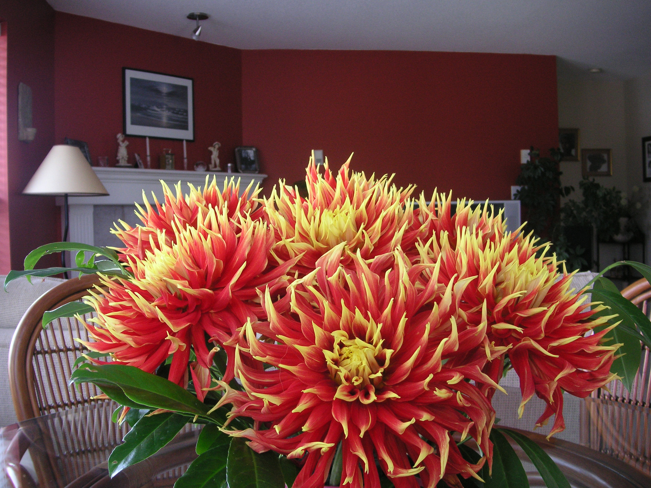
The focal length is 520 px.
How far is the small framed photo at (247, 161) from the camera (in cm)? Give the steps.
Edge pixels: (247, 146), (247, 173)
Physical span ≈ 28.1 cm
Span in the image = 173 - 146 = 27 px
Distance from the camera = focal length · physical span / span in the image = 520 · 28.1 / 27 = 541.2 cm
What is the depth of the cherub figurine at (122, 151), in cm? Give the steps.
Edge pixels: (121, 132), (124, 165)
Physical span ≈ 30.0 cm
Span in the image = √((124 - 121)² + (165 - 132)²) = 33 px
Distance from the camera = focal length · physical span / span in the image = 520 · 30.0 / 33 = 472.7 cm
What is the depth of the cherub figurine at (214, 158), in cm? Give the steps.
Edge pixels: (214, 142), (215, 171)
Physical span ≈ 29.3 cm
Span in the image = √((215 - 214)² + (171 - 142)²) = 29 px
Distance from the camera = focal length · physical span / span in the image = 520 · 29.3 / 29 = 525.4 cm
